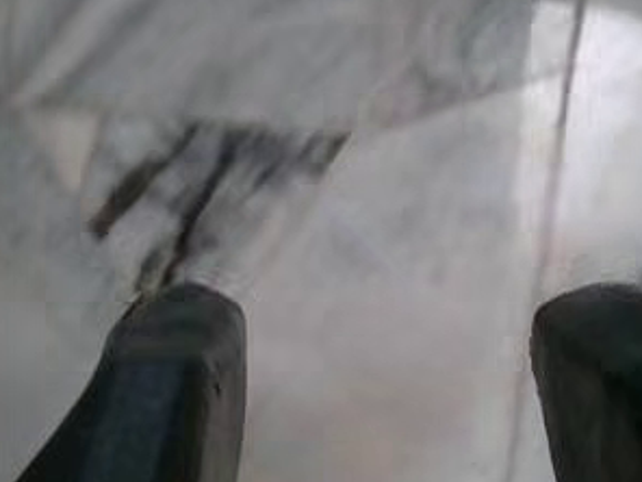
- What's the camera's distance to the surface at (421, 437)?
- 62.5 cm
- What's the z-distance of the surface at (283, 146) from the camera?
- 64.2 cm
- Range to the surface at (332, 370)?
- 63.6 cm
- Range to the surface at (545, 274)?
- 60.5 cm
- Give the depth of the surface at (432, 14) relative to the camera.
- 61.8 cm
- how far the surface at (283, 146) from the surface at (332, 370)
- 16.7 cm
- Estimate how far from the lens the surface at (599, 144) is.
- 59.8 cm
